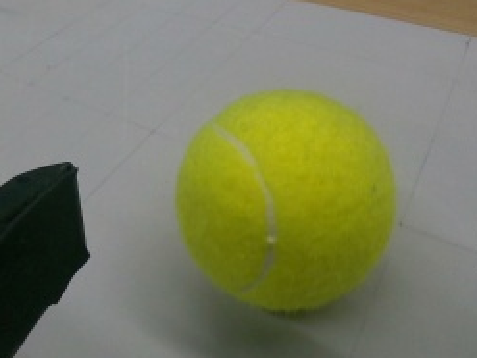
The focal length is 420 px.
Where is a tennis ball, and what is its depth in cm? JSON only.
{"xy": [285, 181], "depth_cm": 10.0}
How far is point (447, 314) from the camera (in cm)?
13.7
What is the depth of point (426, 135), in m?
0.193
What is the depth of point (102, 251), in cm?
15.9
